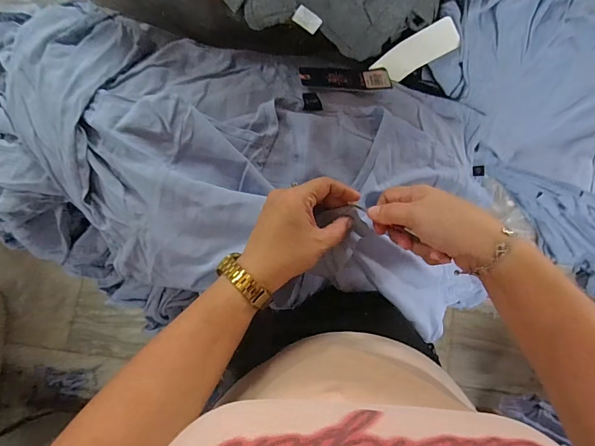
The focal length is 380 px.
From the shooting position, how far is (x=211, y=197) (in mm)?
395

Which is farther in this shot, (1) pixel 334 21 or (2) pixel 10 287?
(2) pixel 10 287

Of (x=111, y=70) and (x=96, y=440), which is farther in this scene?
(x=111, y=70)

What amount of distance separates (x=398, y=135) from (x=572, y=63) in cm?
29.6

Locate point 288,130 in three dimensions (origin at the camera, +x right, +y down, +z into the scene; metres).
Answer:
(-0.011, -0.109, 0.449)

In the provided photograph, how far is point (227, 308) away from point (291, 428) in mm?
124

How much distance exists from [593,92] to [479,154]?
0.190 m

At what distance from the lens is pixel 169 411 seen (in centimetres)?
26.9

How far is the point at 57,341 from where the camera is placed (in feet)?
3.960

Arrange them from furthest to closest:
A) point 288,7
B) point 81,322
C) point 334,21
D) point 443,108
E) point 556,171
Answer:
point 81,322 > point 556,171 > point 443,108 > point 334,21 > point 288,7

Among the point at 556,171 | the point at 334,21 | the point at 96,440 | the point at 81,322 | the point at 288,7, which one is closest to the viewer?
the point at 96,440

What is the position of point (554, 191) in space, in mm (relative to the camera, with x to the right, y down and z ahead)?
(422, -52, 600)

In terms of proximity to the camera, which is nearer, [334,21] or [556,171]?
[334,21]

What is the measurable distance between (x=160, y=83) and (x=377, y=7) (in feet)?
0.885

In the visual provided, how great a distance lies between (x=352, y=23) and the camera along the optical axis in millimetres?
448

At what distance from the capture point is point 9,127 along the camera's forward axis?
45.0 centimetres

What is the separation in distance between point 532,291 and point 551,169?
0.416 meters

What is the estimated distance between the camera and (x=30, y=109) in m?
0.436

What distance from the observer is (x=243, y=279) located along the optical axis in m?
0.310

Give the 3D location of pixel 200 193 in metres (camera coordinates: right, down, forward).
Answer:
(-0.100, -0.030, 0.395)

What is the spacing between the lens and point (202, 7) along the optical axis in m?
0.541

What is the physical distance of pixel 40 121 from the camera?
0.431 metres

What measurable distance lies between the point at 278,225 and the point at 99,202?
23.1 centimetres
